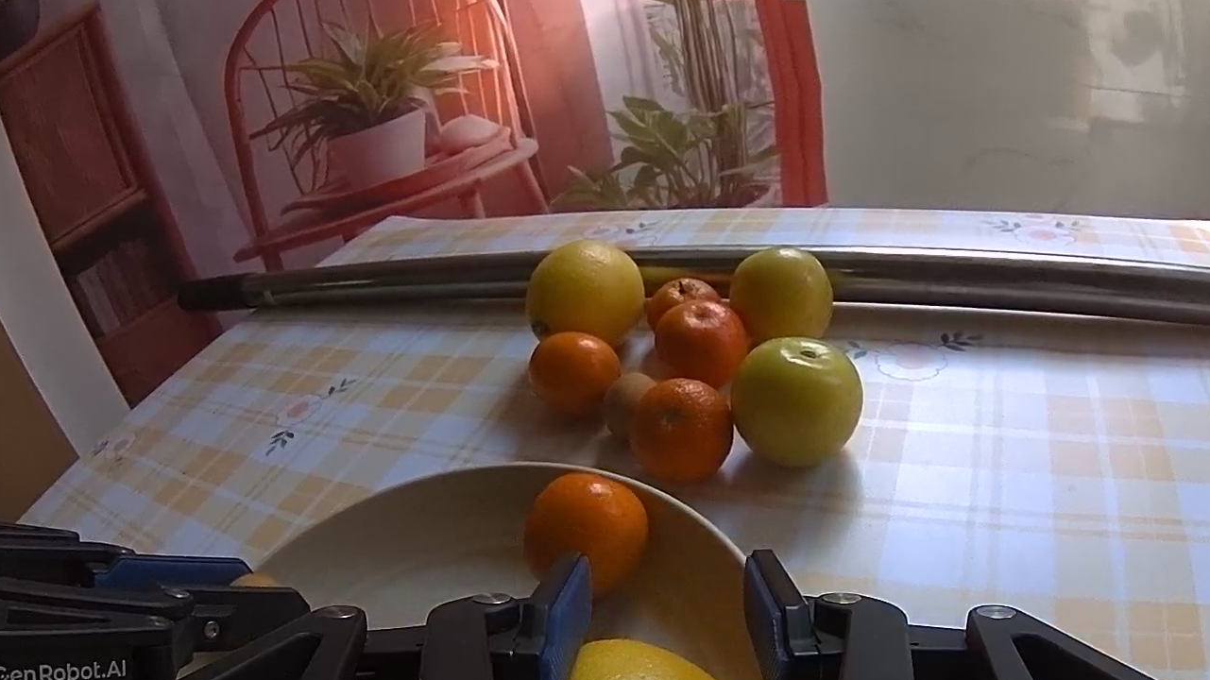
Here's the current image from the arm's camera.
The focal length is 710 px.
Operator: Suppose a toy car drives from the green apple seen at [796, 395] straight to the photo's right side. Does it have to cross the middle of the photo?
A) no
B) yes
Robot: A
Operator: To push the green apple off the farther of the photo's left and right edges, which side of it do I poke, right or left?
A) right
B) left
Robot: A
